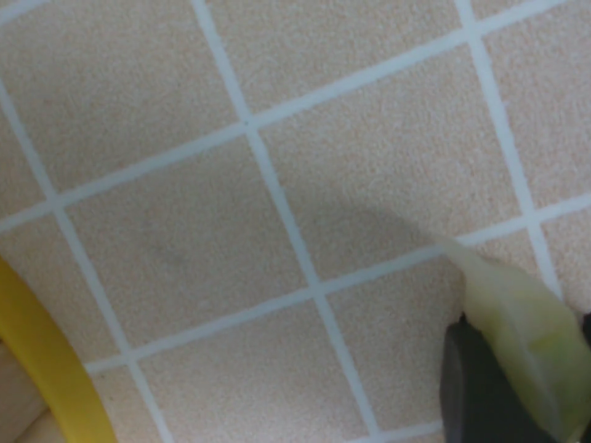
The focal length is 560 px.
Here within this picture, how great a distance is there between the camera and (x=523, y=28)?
0.11 m

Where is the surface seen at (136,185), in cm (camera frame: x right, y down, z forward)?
(-3.7, -0.8, 13.0)

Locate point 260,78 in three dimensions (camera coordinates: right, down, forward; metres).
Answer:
(-0.008, -0.031, 0.121)

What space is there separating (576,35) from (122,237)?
10.8 cm

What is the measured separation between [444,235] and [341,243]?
0.02 m

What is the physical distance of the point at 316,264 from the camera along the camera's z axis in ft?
0.42

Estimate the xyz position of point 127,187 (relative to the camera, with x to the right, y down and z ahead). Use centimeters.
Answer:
(-3.9, -0.8, 13.1)

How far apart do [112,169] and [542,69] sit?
9.5 cm

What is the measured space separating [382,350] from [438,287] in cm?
2.0

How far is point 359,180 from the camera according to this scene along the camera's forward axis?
123 millimetres

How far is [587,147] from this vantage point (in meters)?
0.12

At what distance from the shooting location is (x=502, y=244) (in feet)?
0.40

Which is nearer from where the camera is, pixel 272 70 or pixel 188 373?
pixel 272 70

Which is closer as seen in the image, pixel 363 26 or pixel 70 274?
pixel 363 26

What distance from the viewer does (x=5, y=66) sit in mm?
128

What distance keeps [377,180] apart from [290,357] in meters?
0.05

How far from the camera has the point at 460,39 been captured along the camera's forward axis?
11.4cm

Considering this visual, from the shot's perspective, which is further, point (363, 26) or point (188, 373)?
point (188, 373)

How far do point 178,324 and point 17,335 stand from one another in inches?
1.46

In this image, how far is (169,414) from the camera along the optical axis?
5.68 inches

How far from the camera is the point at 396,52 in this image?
0.12 meters
